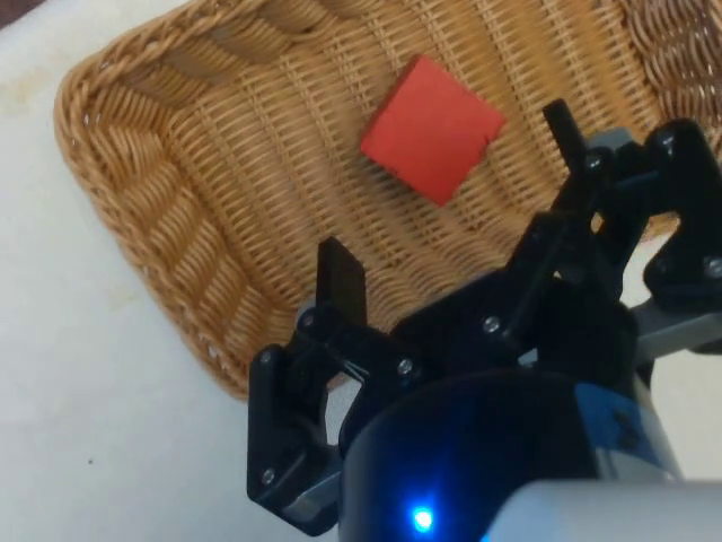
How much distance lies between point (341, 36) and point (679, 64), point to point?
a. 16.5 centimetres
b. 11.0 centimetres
a.
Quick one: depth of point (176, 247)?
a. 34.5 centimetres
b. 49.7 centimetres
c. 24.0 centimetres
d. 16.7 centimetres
a.
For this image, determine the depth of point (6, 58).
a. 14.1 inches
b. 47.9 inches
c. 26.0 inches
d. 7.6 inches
a.
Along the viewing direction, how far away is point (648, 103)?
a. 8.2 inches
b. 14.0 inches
b.
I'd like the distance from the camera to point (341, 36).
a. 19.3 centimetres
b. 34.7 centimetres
b.
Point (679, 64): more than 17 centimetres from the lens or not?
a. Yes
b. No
a.
